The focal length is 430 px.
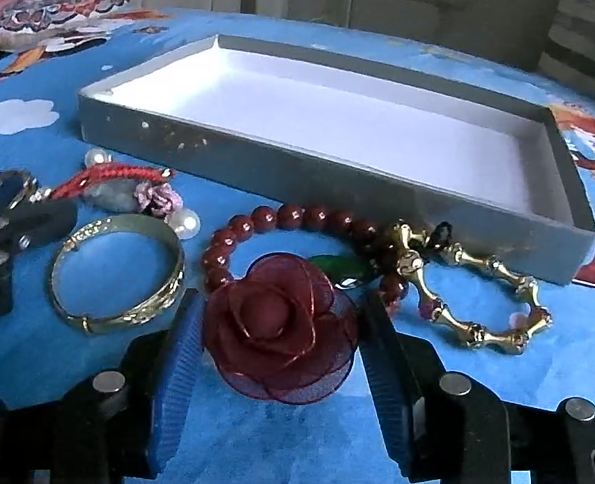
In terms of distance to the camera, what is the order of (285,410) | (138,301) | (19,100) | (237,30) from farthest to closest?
(237,30) → (19,100) → (138,301) → (285,410)

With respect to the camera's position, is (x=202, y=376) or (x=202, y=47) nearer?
(x=202, y=376)

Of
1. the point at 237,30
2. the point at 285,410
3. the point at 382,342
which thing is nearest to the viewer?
the point at 382,342

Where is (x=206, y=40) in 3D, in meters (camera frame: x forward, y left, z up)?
(0.338, 0.078, 0.173)

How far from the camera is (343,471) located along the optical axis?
115 mm

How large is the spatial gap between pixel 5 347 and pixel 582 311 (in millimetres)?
244

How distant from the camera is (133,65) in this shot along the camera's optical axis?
0.372m

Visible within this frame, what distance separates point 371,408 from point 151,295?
3.61 inches

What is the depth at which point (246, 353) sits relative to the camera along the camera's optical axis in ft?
0.357

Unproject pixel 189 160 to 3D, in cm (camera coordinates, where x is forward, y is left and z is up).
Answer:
(22.0, 5.7, 4.2)

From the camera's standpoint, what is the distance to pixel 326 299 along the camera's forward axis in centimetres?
11.6

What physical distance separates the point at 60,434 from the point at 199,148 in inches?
6.81

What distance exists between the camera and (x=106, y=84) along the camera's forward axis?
246 mm

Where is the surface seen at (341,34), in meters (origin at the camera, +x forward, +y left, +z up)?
(0.518, -0.061, 0.271)

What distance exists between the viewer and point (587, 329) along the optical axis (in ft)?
0.528

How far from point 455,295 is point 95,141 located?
0.222 m

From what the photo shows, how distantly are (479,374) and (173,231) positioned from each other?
13.6cm

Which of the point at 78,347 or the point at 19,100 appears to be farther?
the point at 19,100

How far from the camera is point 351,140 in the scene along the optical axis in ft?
0.883

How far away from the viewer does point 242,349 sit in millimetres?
109

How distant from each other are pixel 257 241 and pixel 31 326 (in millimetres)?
103

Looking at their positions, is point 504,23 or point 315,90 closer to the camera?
point 315,90

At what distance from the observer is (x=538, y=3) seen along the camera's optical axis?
785 millimetres
